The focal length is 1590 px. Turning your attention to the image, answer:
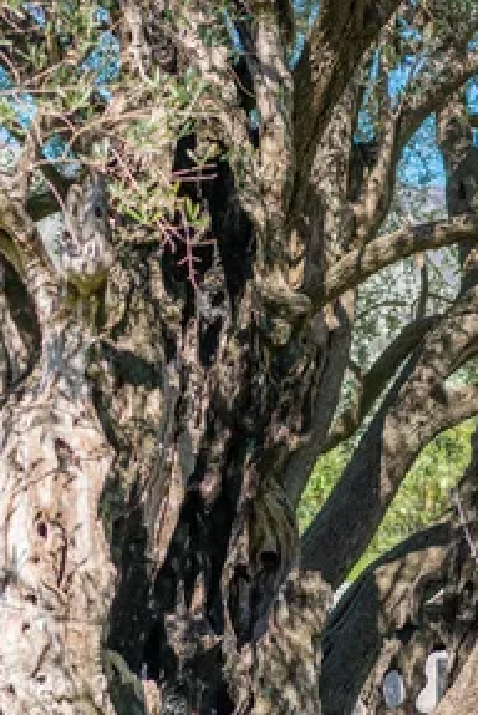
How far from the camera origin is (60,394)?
5.63 metres

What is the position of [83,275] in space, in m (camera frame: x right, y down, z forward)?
(-0.53, -0.28, 5.41)

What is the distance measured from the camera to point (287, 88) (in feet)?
23.0

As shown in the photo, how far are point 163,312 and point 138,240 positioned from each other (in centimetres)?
34

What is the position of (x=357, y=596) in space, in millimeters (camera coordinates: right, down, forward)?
(639, 1290, 8535)

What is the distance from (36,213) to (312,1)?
1.90 metres

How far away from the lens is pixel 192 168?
23.0 feet

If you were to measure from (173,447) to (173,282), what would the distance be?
2.42 ft

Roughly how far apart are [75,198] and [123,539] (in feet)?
5.47

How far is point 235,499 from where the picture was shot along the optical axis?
7.28 metres

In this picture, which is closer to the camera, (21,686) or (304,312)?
(21,686)

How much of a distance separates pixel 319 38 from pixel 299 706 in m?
2.94

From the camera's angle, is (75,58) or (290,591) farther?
(290,591)

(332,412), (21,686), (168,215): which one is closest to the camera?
(21,686)

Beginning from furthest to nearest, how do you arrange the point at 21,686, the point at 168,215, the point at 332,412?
the point at 332,412, the point at 168,215, the point at 21,686

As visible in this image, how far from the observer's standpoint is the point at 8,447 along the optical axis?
5.64 m

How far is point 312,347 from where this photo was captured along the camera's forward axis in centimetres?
778

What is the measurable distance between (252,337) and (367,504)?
1.77 m

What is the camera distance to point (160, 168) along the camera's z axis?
6.04 meters

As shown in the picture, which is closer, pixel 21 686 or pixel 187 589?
pixel 21 686

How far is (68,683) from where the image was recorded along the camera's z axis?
5171 millimetres

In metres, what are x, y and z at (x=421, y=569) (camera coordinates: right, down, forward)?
(0.95, 1.10, 8.23)

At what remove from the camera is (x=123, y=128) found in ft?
19.1
